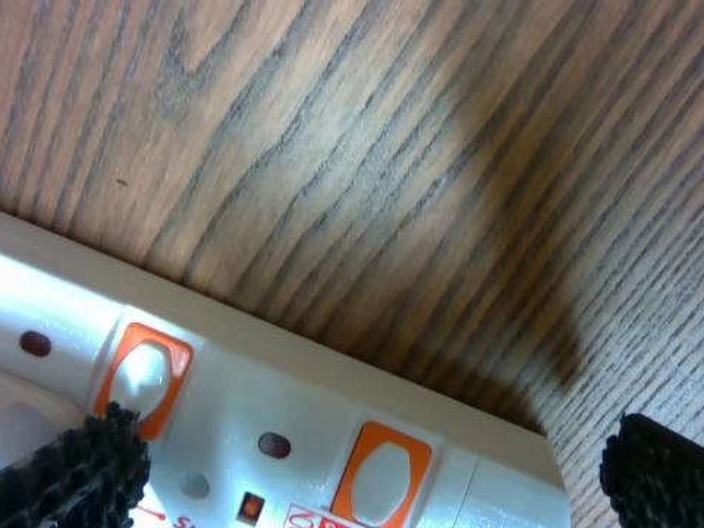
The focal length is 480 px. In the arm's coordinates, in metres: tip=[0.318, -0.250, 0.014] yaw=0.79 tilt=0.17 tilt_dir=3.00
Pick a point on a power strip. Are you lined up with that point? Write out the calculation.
Power strip: at (304, 442)
Spot straight below the gripper: (387, 421)
Error right in the picture ≈ -0.018 m
Error up in the picture ≈ -0.003 m
Picture right, in the arm's axes = (cos(yaw), sin(yaw)) = (cos(0.79), sin(0.79)) = (0.704, 0.710)
Picture up, in the arm's axes = (-sin(yaw), cos(yaw)) = (-0.710, 0.704)
Move = error right * picture right + error up * picture up = -0.018 * (0.704, 0.710) + (-0.003) * (-0.710, 0.704) = (-0.011, -0.015) m
New position = tip + move = (0.318, -0.250) + (-0.011, -0.015) = (0.307, -0.265) m
Distance to move = sqrt((-0.011)^2 + (-0.015)^2) = 0.019 m
Lined up (within 0.02 m)? 0.019 < 0.02, so yes
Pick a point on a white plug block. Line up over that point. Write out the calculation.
White plug block: at (141, 382)
Spot straight below the gripper: (387, 421)
Error right in the picture ≈ -0.052 m
Error up in the picture ≈ 0.007 m
Picture right, in the arm's axes = (cos(yaw), sin(yaw)) = (cos(0.79), sin(0.79)) = (0.704, 0.710)
Picture up, in the arm's axes = (-sin(yaw), cos(yaw)) = (-0.710, 0.704)
Move = error right * picture right + error up * picture up = -0.052 * (0.704, 0.710) + 0.007 * (-0.710, 0.704) = (-0.042, -0.032) m
New position = tip + move = (0.318, -0.250) + (-0.042, -0.032) = (0.276, -0.282) m
Distance to move = sqrt((-0.042)^2 + (-0.032)^2) = 0.053 m
Lined up before moving (within 0.02 m)? 0.053 >= 0.02, so no
